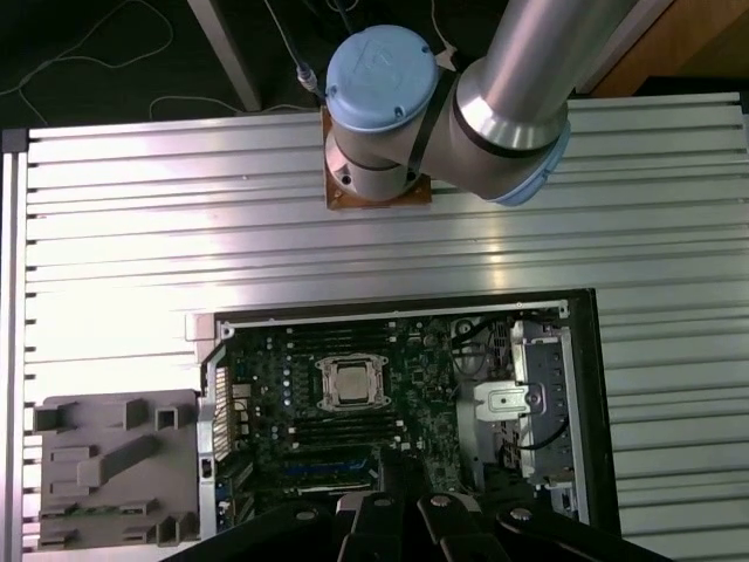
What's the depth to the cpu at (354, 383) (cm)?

Approximately 64.6 centimeters.

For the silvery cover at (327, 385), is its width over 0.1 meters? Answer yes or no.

No.

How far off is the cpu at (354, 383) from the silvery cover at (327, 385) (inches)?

Approximately 1.5 inches.

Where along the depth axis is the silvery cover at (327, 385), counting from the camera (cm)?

Approximately 64.7 centimeters.

